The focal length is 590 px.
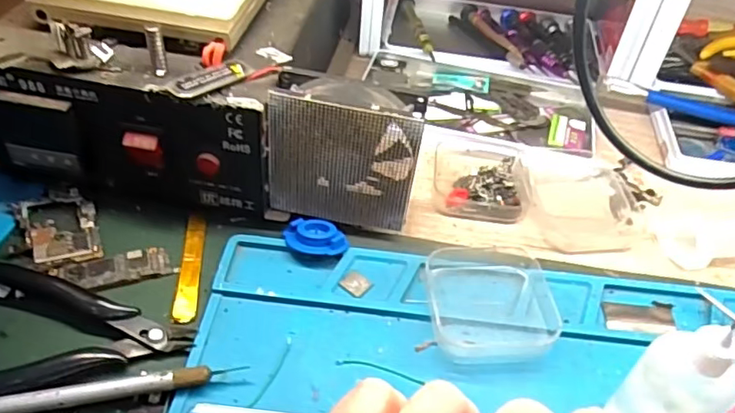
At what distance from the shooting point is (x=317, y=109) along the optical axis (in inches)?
11.57

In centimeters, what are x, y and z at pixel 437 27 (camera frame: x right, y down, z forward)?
(6.5, -16.8, 54.9)

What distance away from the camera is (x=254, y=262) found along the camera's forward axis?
32.7 centimetres

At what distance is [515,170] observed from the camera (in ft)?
1.224

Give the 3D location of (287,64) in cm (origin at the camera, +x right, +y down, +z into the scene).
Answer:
(-4.3, -7.6, 31.5)

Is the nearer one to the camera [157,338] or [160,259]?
[157,338]

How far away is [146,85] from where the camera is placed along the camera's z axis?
0.292 metres

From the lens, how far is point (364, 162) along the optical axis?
31.6 centimetres

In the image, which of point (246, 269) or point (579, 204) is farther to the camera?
point (579, 204)

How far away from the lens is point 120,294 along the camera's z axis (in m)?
0.304

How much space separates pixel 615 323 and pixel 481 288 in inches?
2.89

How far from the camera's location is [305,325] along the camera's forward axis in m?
0.301

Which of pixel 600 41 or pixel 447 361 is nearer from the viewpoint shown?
pixel 447 361

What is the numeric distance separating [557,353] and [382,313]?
9.1 cm

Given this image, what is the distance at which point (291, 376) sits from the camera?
0.920 feet

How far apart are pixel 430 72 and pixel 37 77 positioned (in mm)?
294

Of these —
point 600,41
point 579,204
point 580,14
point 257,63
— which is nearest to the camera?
point 580,14

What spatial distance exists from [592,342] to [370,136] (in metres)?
0.156

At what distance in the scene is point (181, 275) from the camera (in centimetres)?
31.8

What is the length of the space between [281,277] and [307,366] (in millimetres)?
55

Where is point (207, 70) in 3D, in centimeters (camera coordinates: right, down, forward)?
(-8.2, -7.0, 30.1)

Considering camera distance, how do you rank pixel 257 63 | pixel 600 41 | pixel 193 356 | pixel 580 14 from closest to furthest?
pixel 580 14 → pixel 193 356 → pixel 257 63 → pixel 600 41

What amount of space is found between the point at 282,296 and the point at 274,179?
0.223 ft
